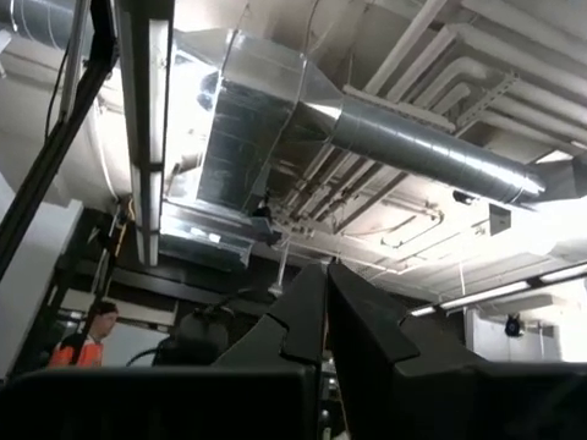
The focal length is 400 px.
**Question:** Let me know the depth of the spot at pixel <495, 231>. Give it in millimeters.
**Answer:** 3011

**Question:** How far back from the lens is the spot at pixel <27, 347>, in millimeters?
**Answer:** 3389

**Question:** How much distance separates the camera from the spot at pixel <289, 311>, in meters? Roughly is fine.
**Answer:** 0.08

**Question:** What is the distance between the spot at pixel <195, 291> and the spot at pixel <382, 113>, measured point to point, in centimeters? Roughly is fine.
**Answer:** 307

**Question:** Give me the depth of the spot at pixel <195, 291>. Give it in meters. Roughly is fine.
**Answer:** 4.49

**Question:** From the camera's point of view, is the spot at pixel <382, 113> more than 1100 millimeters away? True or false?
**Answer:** True

